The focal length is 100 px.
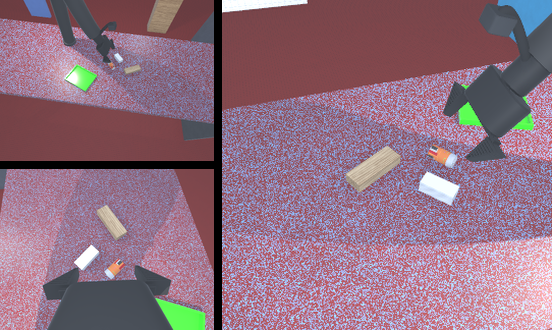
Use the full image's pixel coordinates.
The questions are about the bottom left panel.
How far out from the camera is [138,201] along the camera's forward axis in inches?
12.74

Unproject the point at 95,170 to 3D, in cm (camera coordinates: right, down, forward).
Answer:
(-4.0, -27.9, 35.4)

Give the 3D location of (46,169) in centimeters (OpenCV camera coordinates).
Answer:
(-21.1, -28.1, 35.1)

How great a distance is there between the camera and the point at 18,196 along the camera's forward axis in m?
0.321

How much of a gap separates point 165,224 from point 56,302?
0.373m

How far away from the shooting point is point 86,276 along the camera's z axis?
264 millimetres

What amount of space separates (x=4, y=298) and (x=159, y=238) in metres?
0.439

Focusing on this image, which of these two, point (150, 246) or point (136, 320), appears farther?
point (150, 246)

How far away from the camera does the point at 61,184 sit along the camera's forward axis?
1.102 ft

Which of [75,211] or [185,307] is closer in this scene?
[185,307]

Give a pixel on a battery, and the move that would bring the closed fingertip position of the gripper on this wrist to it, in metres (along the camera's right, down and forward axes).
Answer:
[114,268], offset (0.020, 0.008, 0.059)

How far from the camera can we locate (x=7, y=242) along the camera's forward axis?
28.3 centimetres

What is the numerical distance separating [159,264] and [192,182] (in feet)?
5.472

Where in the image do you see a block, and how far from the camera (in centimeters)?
(86,257), 25.2 centimeters

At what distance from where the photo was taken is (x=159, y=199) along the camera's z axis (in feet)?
1.076

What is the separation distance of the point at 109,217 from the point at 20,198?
295mm

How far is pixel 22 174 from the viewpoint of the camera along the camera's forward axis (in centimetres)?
34.4

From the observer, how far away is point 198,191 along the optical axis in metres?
1.252

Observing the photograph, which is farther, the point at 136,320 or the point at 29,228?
the point at 29,228
